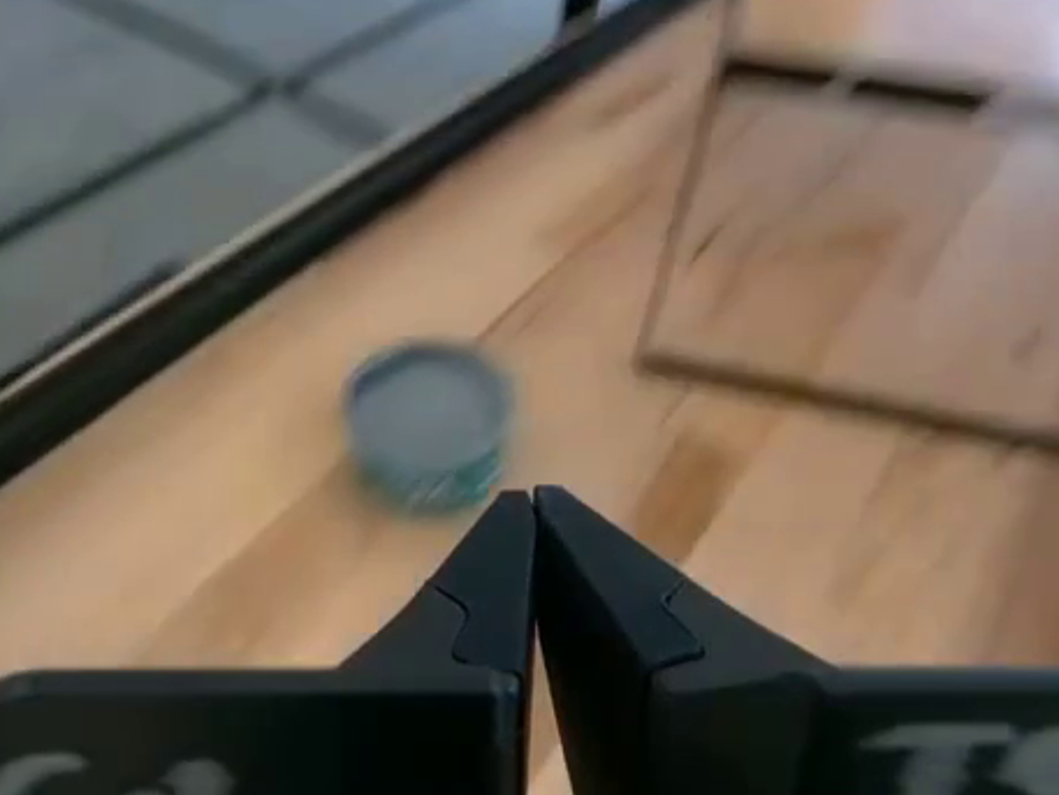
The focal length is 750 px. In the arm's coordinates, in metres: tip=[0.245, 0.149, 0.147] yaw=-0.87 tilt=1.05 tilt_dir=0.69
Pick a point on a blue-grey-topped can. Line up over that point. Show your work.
Blue-grey-topped can: at (429, 395)
Where the gripper would land: (482, 787)
Offset right in the picture ≈ -0.019 m
Offset up in the picture ≈ 0.134 m
Picture right, in the arm's axes = (cos(yaw), sin(yaw)) = (cos(-0.87), sin(-0.87)) = (0.645, -0.764)
Picture up, in the arm's axes = (-sin(yaw), cos(yaw)) = (0.764, 0.645)
Move = offset right × picture right + offset up × picture up = -0.019 × (0.645, -0.764) + 0.134 × (0.764, 0.645) = (0.090, 0.101) m
Target = tip + move = (0.245, 0.149) + (0.090, 0.101) = (0.335, 0.250) m
Distance to move = √(0.090² + 0.101²) = 0.135 m
Lined up to begin with (within 0.02 m)? 0.135 ≥ 0.02, so no
